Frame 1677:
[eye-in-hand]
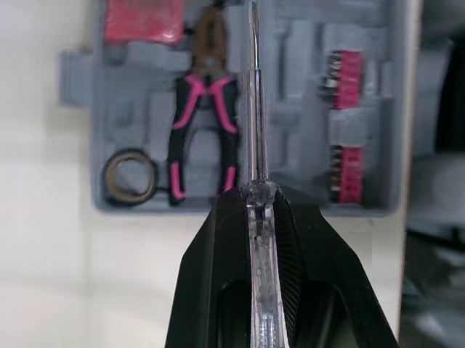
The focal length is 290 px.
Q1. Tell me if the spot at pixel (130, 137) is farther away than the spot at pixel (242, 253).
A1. yep

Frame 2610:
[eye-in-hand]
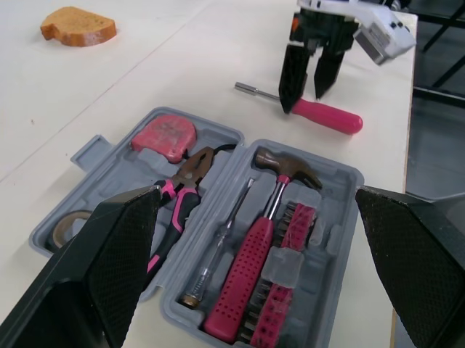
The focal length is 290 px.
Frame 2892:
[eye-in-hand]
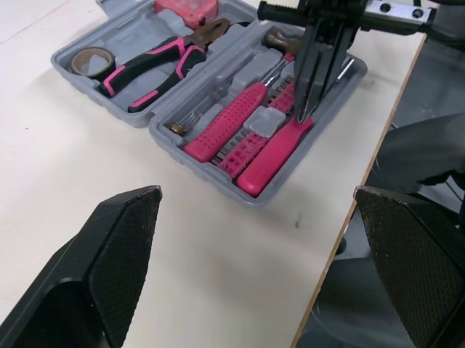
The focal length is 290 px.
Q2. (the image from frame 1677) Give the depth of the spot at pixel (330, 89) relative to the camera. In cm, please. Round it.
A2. The distance between the lens and the spot at pixel (330, 89) is 24 cm.

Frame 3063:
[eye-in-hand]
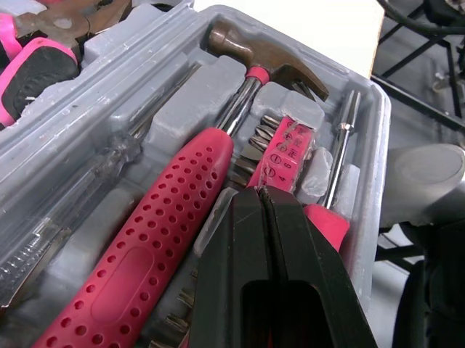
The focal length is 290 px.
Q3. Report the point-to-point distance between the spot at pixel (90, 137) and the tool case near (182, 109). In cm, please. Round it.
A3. The straight-line distance between the spot at pixel (90, 137) and the tool case near (182, 109) is 4 cm.

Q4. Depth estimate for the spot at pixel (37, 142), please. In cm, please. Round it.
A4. From the viewpoint of this photo, the spot at pixel (37, 142) is 9 cm away.

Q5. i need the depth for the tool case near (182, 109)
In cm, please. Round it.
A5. The tool case near (182, 109) has a depth from the camera of 12 cm.

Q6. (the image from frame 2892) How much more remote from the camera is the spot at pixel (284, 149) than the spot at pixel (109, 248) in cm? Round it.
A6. The additional distance from the camera to the spot at pixel (284, 149), beyond the spot at pixel (109, 248), is 18 cm.

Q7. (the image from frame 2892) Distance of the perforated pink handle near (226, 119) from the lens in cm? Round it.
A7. The perforated pink handle near (226, 119) appears at a camera distance of 25 cm.

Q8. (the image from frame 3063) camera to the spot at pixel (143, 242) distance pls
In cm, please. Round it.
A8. The spot at pixel (143, 242) appears at a camera distance of 9 cm.

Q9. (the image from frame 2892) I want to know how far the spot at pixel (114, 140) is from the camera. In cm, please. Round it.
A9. The camera sees the spot at pixel (114, 140) at a depth of 25 cm.

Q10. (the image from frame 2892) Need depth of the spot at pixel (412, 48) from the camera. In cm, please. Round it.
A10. The spot at pixel (412, 48) sits 35 cm from the camera.

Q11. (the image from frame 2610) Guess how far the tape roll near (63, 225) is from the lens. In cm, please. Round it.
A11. Along the camera's viewing axis, the tape roll near (63, 225) is 25 cm out.

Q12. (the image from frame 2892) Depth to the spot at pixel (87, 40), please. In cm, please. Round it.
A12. The distance from the camera to the spot at pixel (87, 40) comes out to 29 cm.

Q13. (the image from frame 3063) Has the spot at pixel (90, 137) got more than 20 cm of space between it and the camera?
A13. nope

